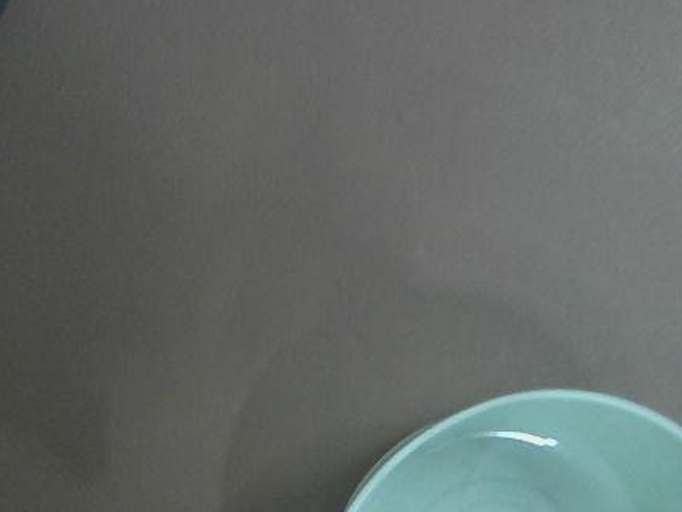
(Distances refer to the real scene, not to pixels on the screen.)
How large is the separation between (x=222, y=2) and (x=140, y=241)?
0.246ft

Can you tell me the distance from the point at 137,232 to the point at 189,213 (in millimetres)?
15

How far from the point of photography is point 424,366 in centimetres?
22.0

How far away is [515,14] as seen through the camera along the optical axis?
0.232 meters

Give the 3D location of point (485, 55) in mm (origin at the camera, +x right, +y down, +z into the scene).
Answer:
(46, -63, 229)

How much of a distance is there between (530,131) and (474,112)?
0.019m

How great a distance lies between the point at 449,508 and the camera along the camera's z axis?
21.5 cm

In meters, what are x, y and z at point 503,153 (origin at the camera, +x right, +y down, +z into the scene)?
(0.051, -0.032, 0.228)

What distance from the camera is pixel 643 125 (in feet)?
0.771

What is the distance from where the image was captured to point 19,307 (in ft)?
0.673

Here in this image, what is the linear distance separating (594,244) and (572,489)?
75 mm

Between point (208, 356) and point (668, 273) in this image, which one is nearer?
point (208, 356)

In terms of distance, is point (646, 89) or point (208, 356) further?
point (646, 89)

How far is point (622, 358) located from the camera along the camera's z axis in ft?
0.750

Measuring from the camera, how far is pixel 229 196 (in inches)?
8.47

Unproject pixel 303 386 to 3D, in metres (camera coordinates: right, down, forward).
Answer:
(-0.011, 0.038, 0.215)

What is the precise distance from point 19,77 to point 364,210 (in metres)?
0.105

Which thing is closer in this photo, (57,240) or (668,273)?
(57,240)

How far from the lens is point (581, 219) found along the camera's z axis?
0.754 feet

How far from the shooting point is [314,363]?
0.215 meters
